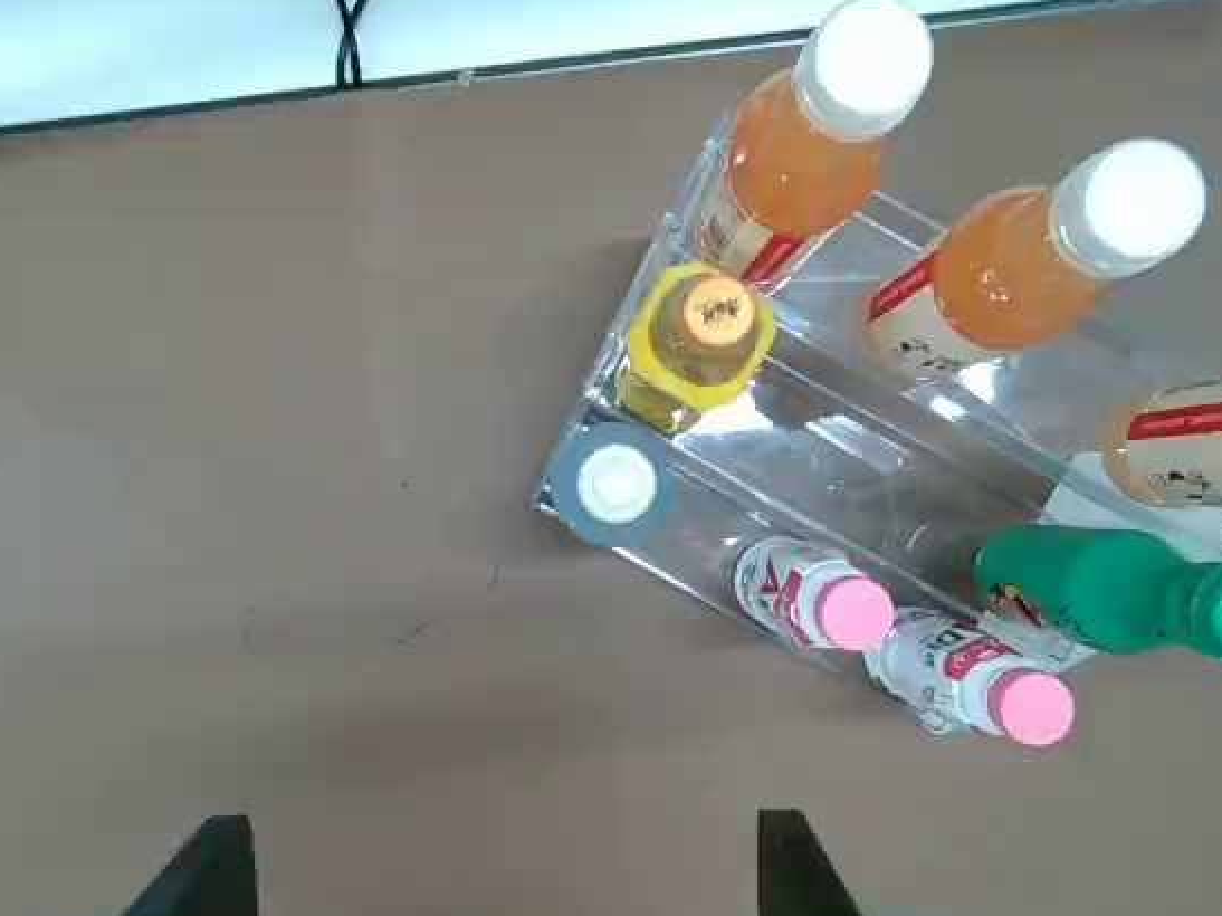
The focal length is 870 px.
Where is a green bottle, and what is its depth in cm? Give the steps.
Position in the image: (1111, 588)
Opposite edges: (1121, 650), (1132, 532)
Size in the image = √((1132 − 1121)² + (650 − 532)²) = 119 px
Real size ≈ 6.0 cm
Depth = focal length × real size ÷ size in the image = 870 × 6.0 ÷ 119 = 43.9 cm
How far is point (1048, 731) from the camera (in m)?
0.454
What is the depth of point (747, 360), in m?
0.385
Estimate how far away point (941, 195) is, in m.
0.639
